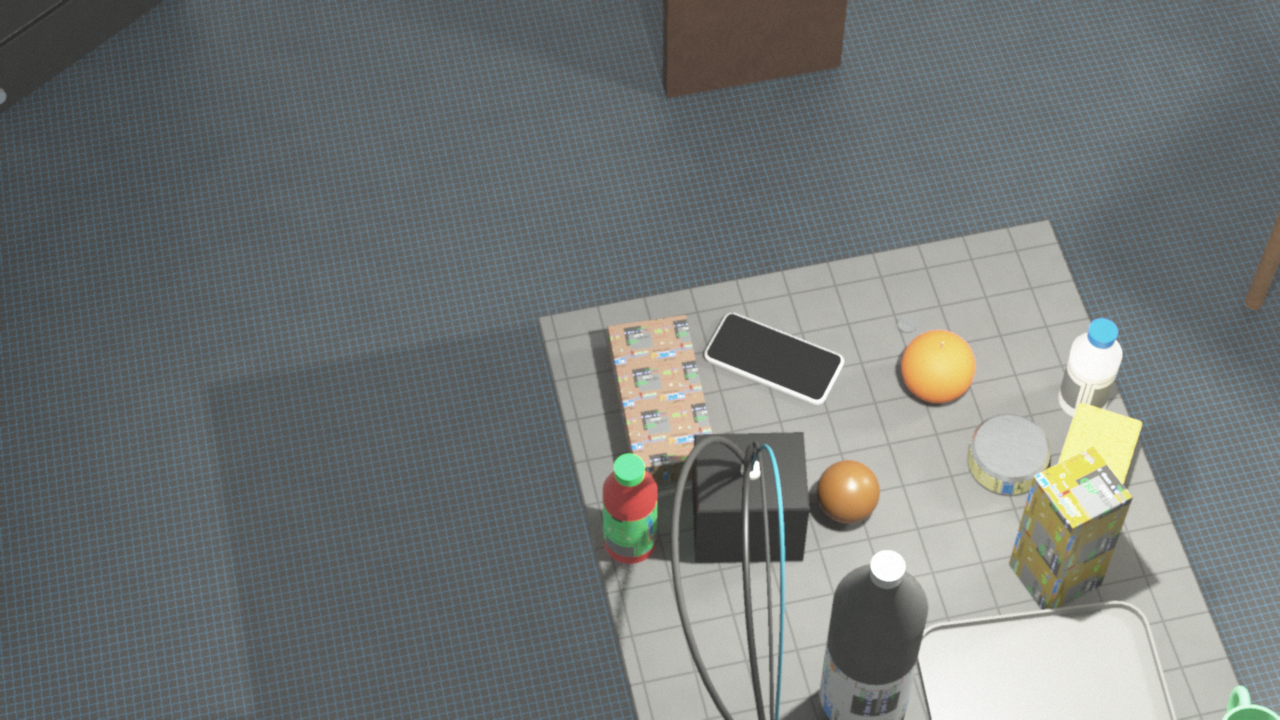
Of the bottle located at column 872, row 642 and the can located at column 1008, row 453, the one with the larger depth is the can.
The range from the camera to the box located at column 1069, row 529 is 2.19 m.
Of the spot at pixel column 621, row 378 and the spot at pixel column 624, row 261, the camera is farther from the spot at pixel column 624, row 261.
Comparing the spot at pixel column 810, row 529 and the spot at pixel column 306, row 528, the smaller distance from the camera belongs to the spot at pixel column 810, row 529.
